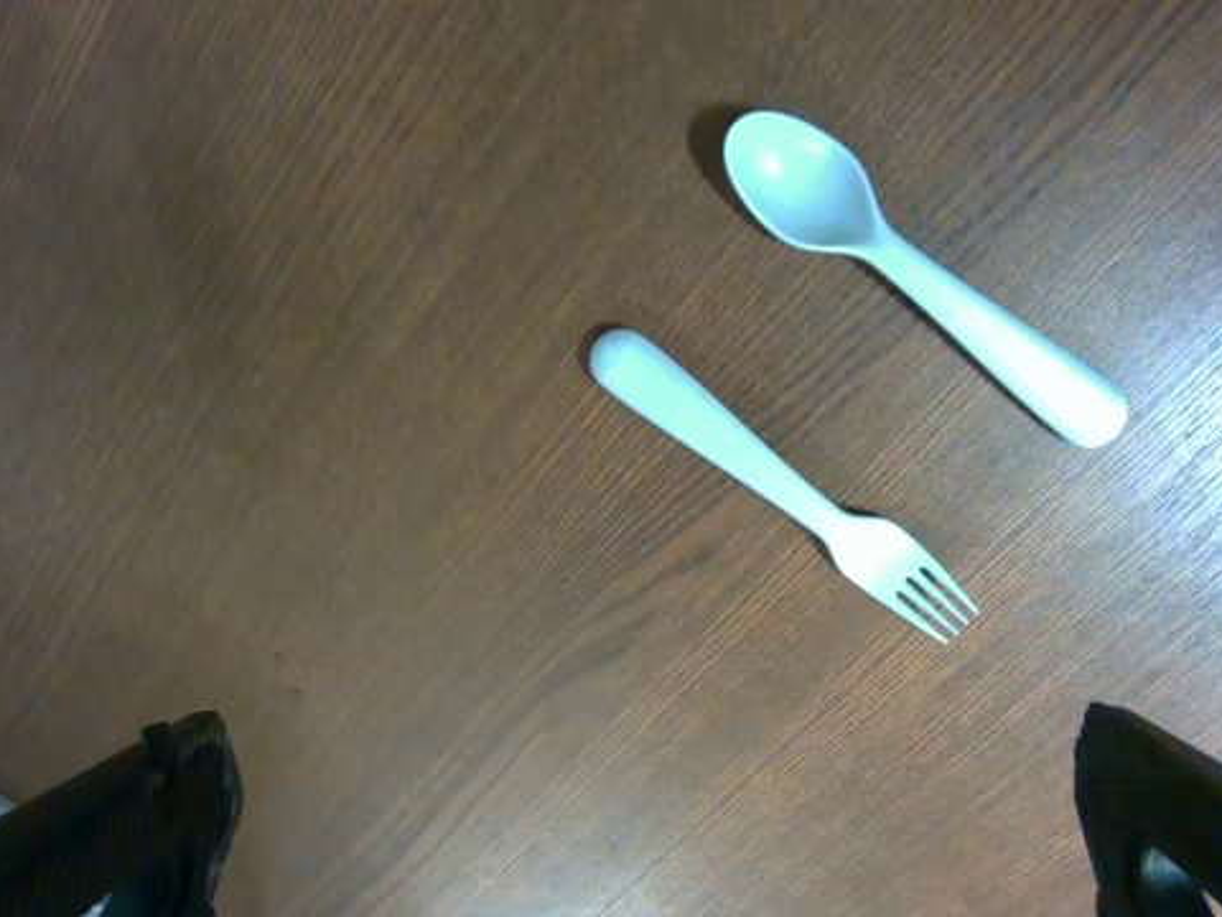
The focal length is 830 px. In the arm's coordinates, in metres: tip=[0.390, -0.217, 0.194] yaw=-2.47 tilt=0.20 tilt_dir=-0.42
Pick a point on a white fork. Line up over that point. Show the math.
White fork: pixel (877, 551)
Where the gripper would land: (692, 417)
Offset right in the image ≈ 0.066 m
Offset up in the image ≈ -0.047 m
Image right, in the arm's axes = (cos(yaw), sin(yaw)) = (cos(-2.47), sin(-2.47)) = (-0.783, -0.622)
Image up, in the arm's axes = (-sin(yaw), cos(yaw)) = (0.622, -0.783)
Move = offset right × image right + offset up × image up = 0.066 × (-0.783, -0.622) + (-0.047) × (0.622, -0.783) = (-0.081, -0.004) m
New position = tip + move = (0.390, -0.217) + (-0.081, -0.004) = (0.309, -0.221) m
Length of the move = √((-0.081)² + (-0.004)²) = 0.081 m
Lined up before moving (within 0.02 m)? 0.081 ≥ 0.02, so no
